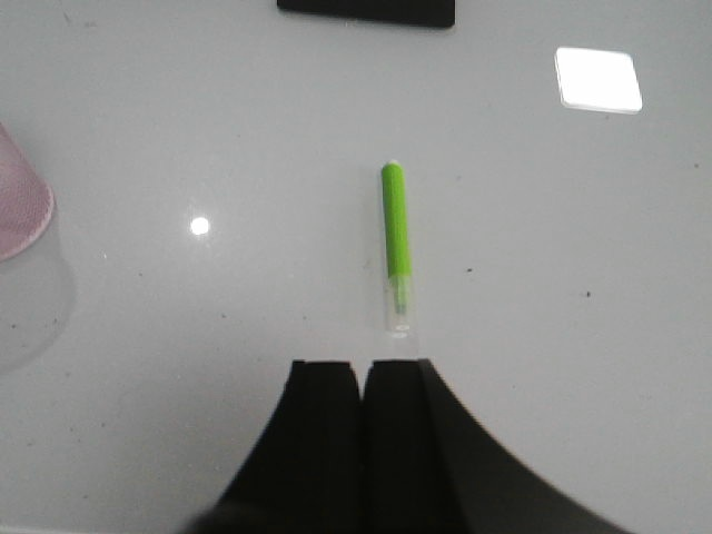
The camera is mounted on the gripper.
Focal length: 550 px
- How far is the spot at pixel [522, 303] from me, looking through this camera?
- 36.4 cm
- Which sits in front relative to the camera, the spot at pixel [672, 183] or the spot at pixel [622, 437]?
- the spot at pixel [622, 437]
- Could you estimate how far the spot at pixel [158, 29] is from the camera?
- 47.0 cm
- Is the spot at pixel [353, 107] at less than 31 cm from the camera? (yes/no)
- no
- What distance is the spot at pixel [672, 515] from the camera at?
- 30.6 cm
